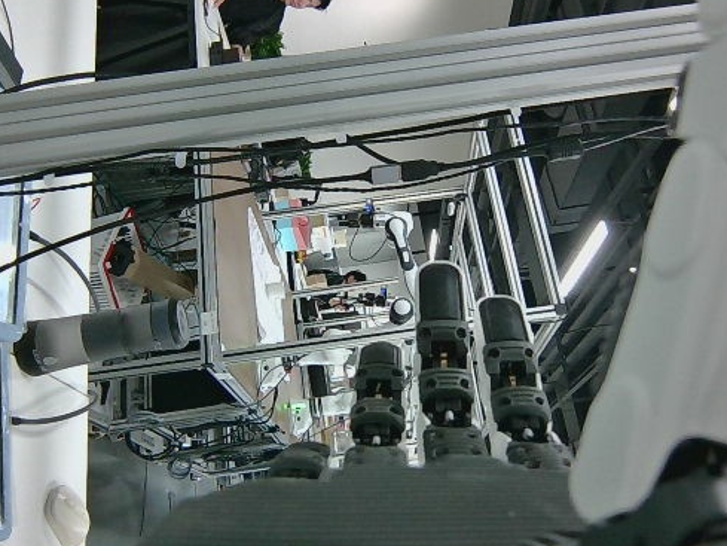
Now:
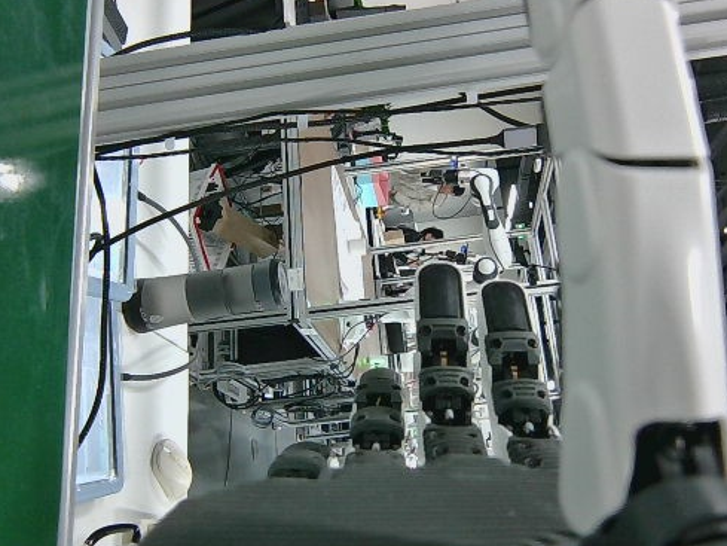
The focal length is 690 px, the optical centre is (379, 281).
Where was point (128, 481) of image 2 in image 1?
[17, 528]
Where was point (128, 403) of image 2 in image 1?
[18, 448]
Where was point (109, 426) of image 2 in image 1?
out of view
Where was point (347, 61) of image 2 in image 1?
[221, 102]
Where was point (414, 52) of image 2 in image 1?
[284, 95]
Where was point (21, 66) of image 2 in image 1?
out of view
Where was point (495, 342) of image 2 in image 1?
moved
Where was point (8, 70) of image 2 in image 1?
out of view
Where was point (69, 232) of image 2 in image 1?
out of view
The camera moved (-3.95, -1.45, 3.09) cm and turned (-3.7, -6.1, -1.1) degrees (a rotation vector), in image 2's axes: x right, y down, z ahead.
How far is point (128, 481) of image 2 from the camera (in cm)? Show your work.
In image 1: (17, 528)
Lens distortion: small
With the camera's turn undone = (17, 528) rotated by (3.7, 6.1, 1.1) degrees = (108, 463)
Disparity in x = 108 - 128 = -20 px
Pixels from centre = 108 - 379 = -271 px
Depth = (focal length · move right - pixels from centre · move ahead) / disparity = (690 · (-3.95) - (-271) · 3.09) / (-20) = (-2725.5 - (-837.39)) / (-20) = -1888.11 / (-20) = 94.4 cm
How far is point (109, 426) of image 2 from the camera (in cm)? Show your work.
In image 1: out of view, so can't triangulate
Estimated depth ≈ 85.8 cm
